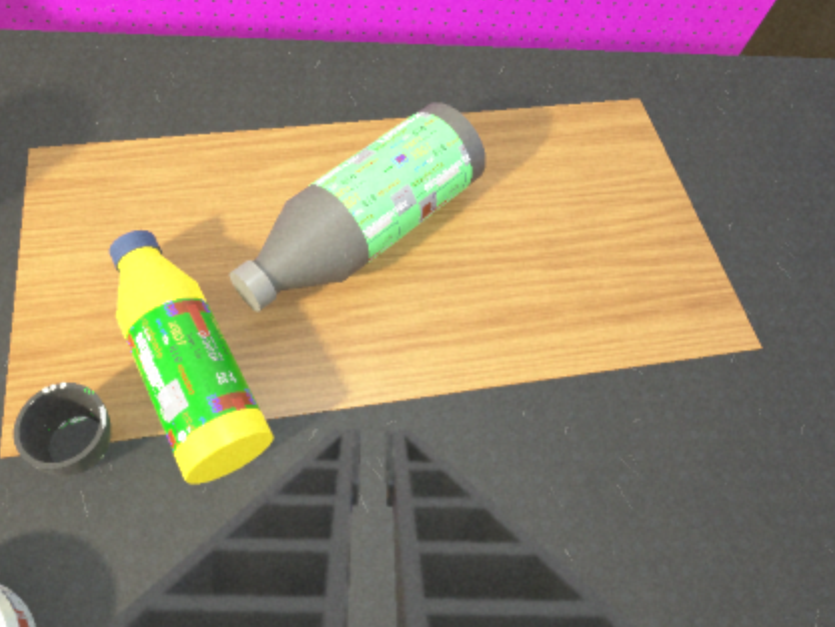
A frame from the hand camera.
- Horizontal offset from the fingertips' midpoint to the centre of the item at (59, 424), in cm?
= 17
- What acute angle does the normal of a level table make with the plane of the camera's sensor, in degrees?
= 62
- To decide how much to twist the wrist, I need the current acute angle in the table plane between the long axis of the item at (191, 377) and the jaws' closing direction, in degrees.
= 60
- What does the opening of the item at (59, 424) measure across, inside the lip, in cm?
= 4
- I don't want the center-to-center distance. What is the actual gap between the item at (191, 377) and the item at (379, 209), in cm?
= 2
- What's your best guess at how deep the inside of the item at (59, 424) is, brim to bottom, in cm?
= 3
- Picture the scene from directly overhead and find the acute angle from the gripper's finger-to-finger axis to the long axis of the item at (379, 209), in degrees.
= 44
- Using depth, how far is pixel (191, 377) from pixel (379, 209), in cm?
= 15
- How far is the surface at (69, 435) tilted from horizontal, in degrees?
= 1
